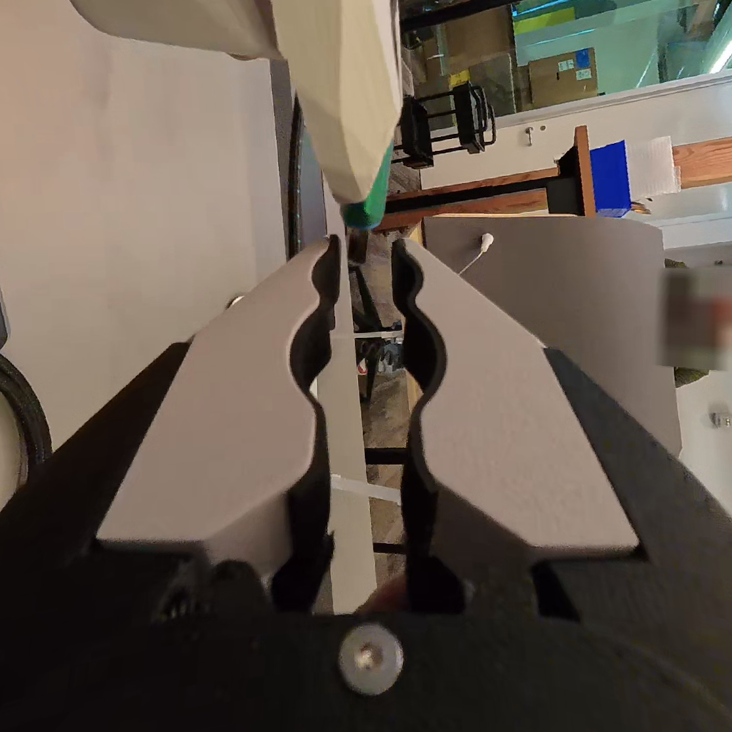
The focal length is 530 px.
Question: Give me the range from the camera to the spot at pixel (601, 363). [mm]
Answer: About 530 millimetres.

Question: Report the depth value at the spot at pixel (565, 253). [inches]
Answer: I'd estimate 19.5 inches.

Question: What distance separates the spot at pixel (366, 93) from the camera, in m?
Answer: Maybe 0.092 metres.

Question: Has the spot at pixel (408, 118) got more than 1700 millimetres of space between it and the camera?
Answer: Yes

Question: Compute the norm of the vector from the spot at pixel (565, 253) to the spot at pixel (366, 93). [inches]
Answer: Straight line: 17.7 inches.

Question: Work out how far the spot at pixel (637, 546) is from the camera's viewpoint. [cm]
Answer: That's 6.7 centimetres.

